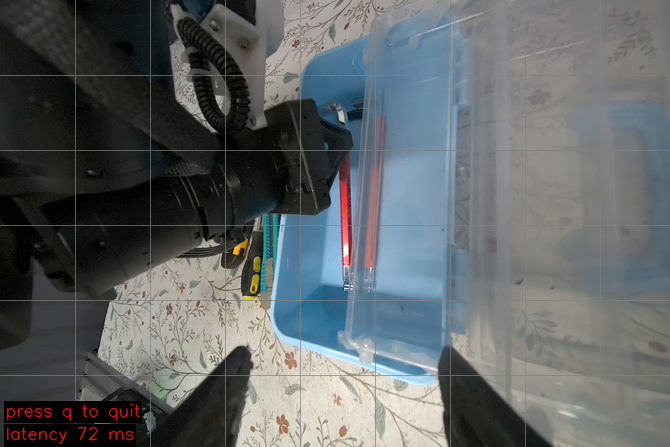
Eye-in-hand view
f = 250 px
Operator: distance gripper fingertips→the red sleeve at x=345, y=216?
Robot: The distance from the fingertips to the red sleeve at x=345, y=216 is 165 millimetres.
